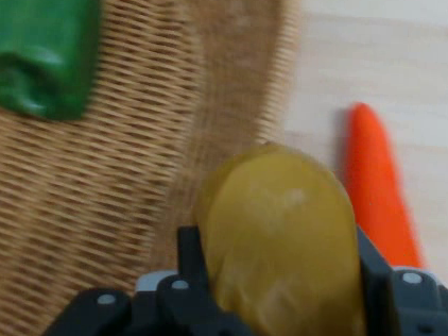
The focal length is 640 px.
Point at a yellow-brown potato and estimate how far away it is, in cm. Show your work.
Pixel: (281, 252)
Edge pixels: (205, 261), (357, 245)
Size in pixels = √((357 - 205)² + (261 - 245)²) = 153 px
Real size ≈ 3.8 cm
Distance = focal length × real size / size in pixels = 640 × 3.8 / 153 = 15.9 cm
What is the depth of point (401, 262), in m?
0.297
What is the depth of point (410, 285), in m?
0.138
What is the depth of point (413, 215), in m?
0.323
